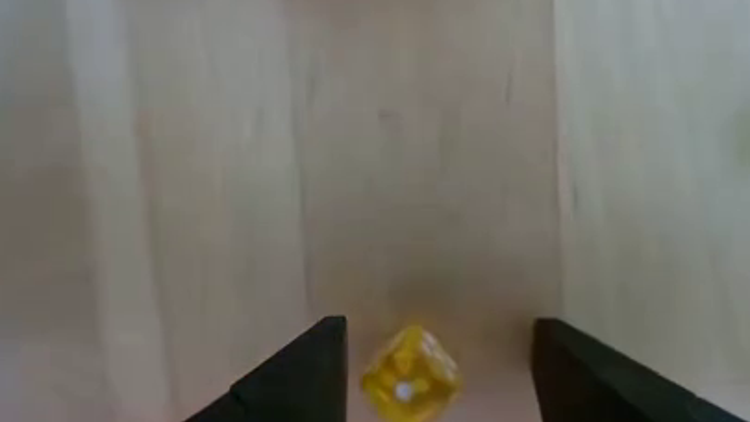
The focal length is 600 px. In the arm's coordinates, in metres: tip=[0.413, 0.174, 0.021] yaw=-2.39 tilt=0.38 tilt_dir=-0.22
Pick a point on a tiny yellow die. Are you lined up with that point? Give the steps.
Tiny yellow die: at (410, 376)
Where the gripper would land: (438, 344)
Error right in the image ≈ -0.004 m
Error up in the image ≈ -0.004 m
Image right, in the arm's axes = (cos(yaw), sin(yaw)) = (cos(-2.39), sin(-2.39)) = (-0.731, -0.683)
Image up, in the arm's axes = (-sin(yaw), cos(yaw)) = (0.683, -0.731)
Move = error right · image right + error up · image up = -0.004 · (-0.731, -0.683) + (-0.004) · (0.683, -0.731) = (0.000, 0.006) m
Goal = tip + move = (0.413, 0.174) + (0.000, 0.006) = (0.413, 0.180) m
Length of the move = √(0.000² + 0.006²) = 0.006 m
Lined up (within 0.02 m)? 0.006 < 0.02, so yes
